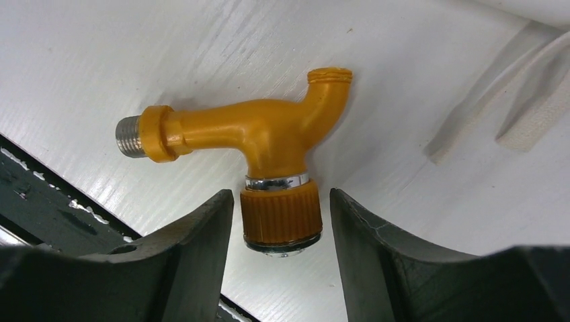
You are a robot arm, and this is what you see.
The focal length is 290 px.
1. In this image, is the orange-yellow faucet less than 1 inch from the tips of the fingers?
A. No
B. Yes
A
